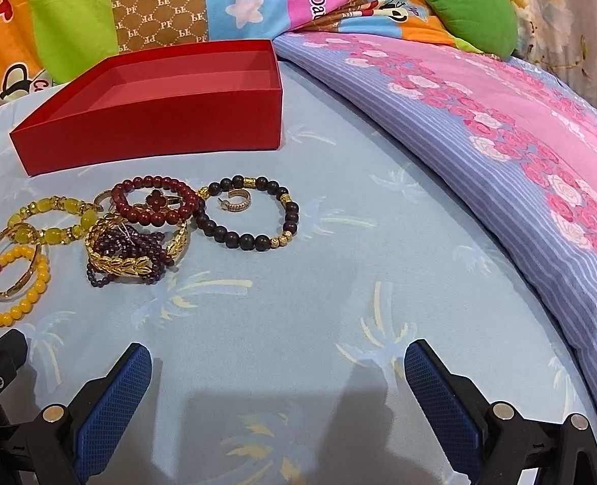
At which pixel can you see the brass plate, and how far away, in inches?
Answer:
The camera can't see the brass plate from here.
